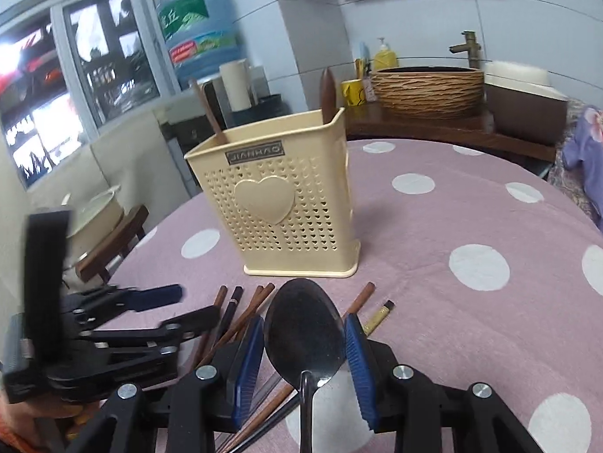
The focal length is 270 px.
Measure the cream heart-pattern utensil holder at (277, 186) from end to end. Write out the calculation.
Physical size ≈ 16.9 cm
Edge pixels: (262, 121), (281, 275)
Apparent size = √((281 − 262)² + (275 − 121)²) = 155 px
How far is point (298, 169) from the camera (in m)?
0.208
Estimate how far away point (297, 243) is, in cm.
26.8
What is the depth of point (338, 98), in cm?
99.5
